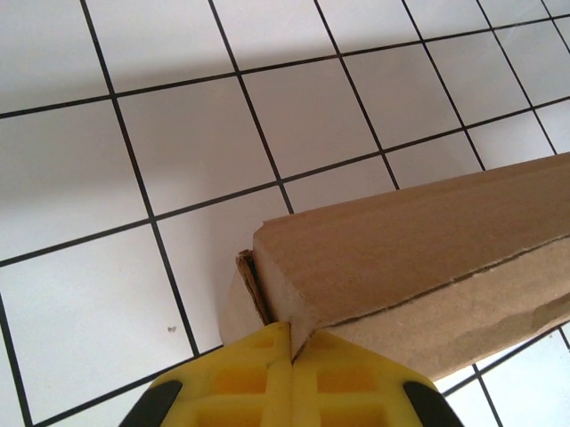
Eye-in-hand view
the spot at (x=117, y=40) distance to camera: 27.3 centimeters
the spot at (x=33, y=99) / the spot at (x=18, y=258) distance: 11.3 centimeters
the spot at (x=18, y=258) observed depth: 22.2 centimeters
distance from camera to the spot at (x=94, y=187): 24.4 centimeters
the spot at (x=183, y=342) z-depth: 23.4 centimeters
